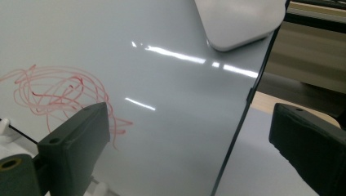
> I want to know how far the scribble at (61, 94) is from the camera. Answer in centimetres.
21.5
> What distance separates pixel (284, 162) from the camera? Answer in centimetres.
26.5
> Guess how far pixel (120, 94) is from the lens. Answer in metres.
0.192
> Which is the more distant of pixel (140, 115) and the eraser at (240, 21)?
pixel (140, 115)
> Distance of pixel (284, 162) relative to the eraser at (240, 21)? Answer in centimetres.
23.1
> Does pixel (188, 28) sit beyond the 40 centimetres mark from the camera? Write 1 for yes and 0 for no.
0
